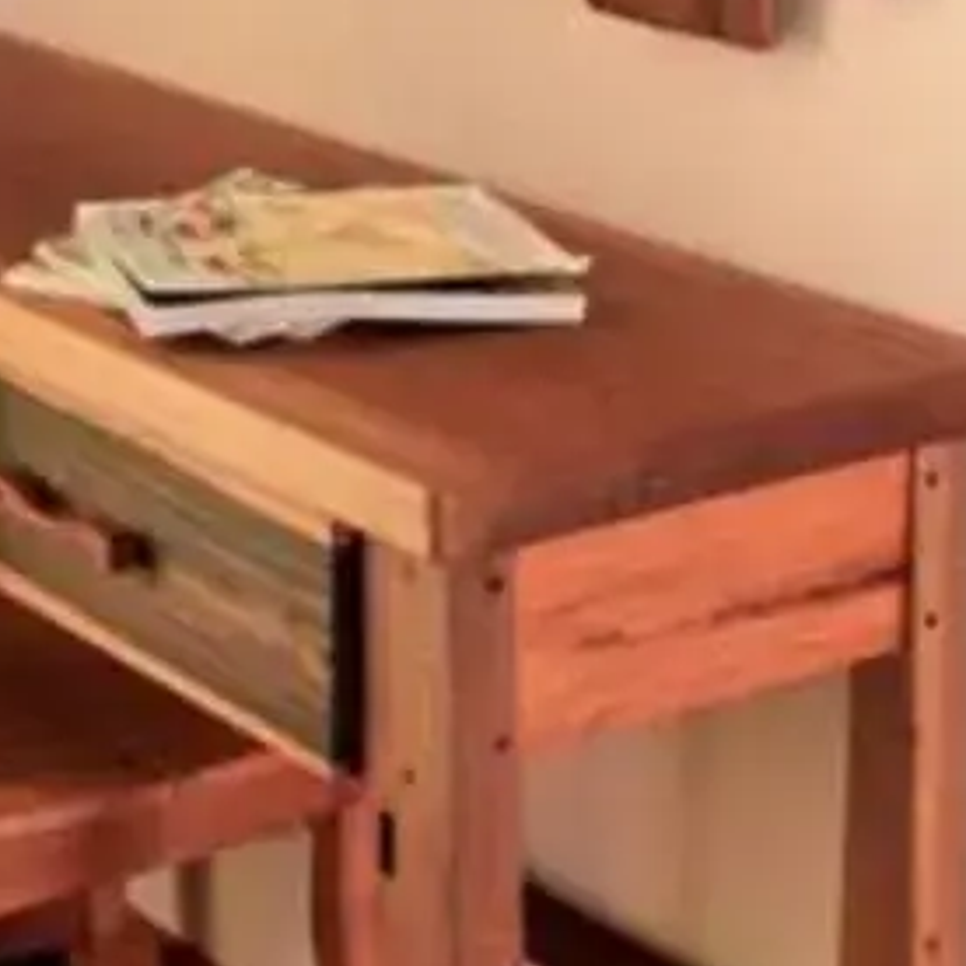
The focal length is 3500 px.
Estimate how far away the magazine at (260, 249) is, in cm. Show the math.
Endpoints: (10, 267), (590, 267)
Real size ≈ 32.0 cm
Size in the image = 590 − 10 = 580 px
Depth = focal length × real size / size in the image = 3500 × 32.0 / 580 = 193.1 cm
